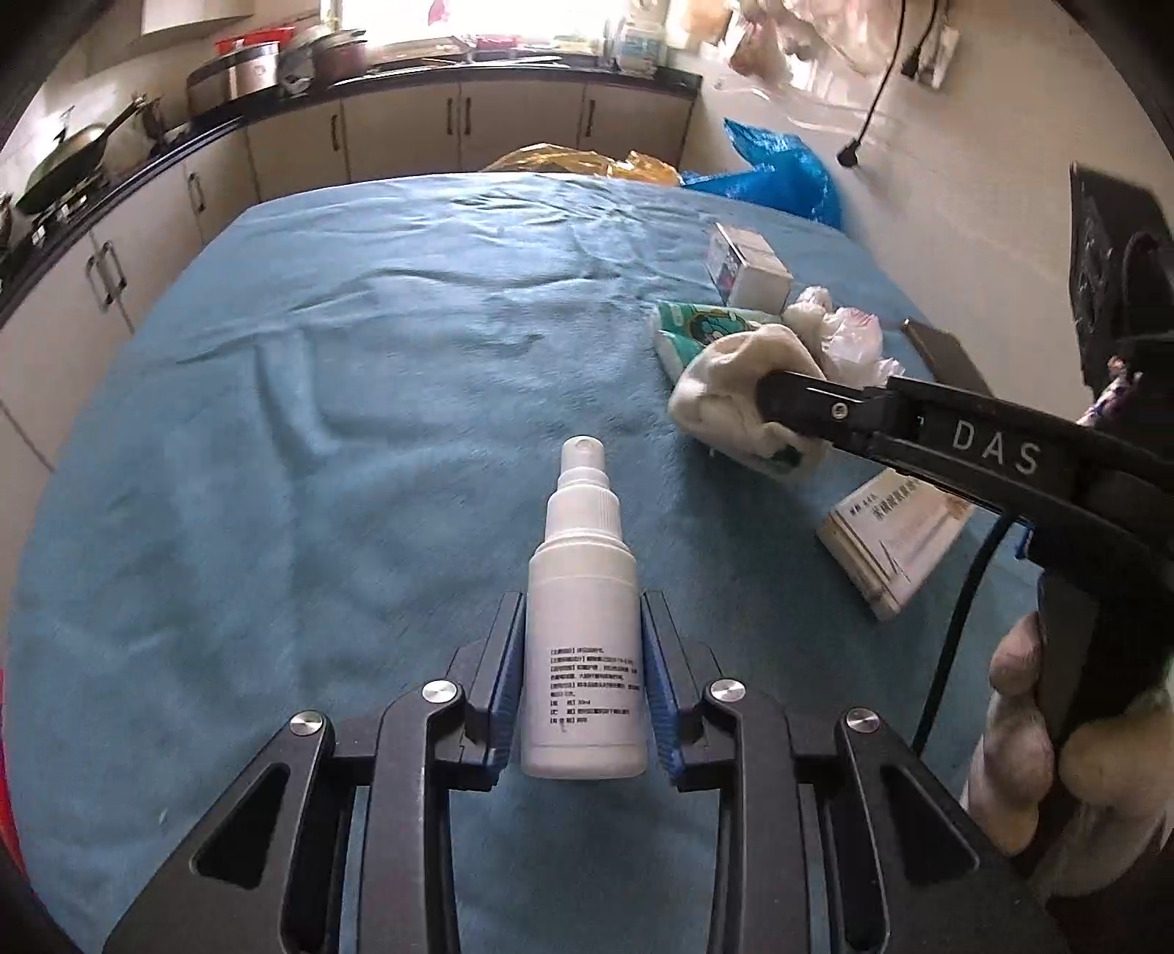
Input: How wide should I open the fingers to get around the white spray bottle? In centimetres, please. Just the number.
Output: 2.7
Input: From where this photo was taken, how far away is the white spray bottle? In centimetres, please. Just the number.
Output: 9.4
